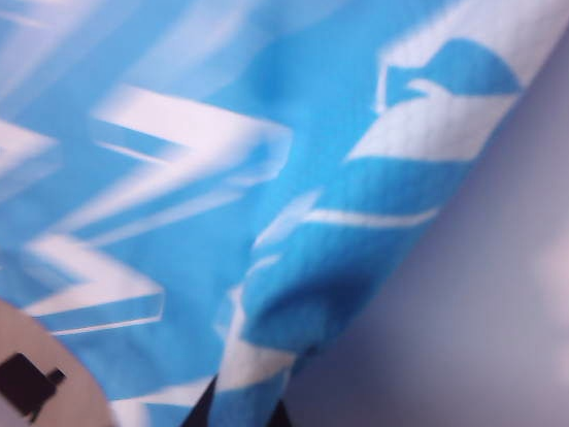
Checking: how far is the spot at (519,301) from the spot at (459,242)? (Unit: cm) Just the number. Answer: 2.0
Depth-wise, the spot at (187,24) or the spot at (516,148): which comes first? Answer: spot at (516,148)
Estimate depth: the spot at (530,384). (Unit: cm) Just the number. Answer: 11.6
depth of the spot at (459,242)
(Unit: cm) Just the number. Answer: 12.1
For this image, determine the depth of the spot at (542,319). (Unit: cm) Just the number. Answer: 11.2
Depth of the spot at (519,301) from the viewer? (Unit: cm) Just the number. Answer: 11.5
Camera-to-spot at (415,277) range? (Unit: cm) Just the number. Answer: 12.9
